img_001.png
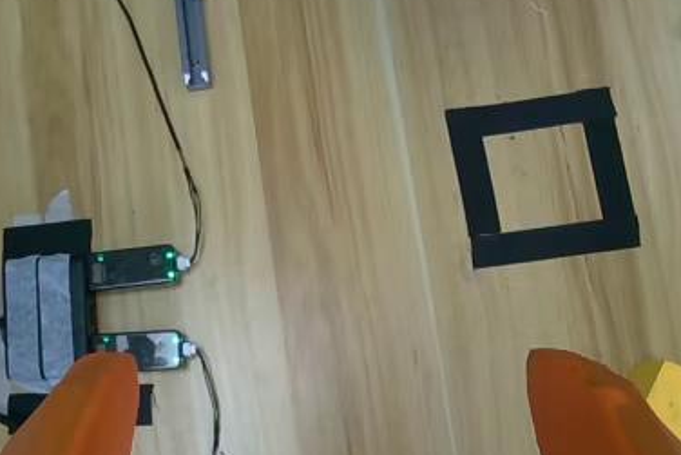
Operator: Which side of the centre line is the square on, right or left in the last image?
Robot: right
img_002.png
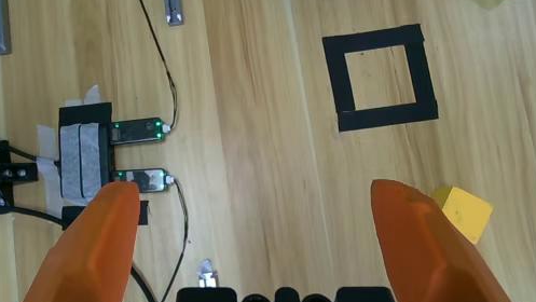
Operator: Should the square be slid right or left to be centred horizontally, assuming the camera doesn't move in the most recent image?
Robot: left
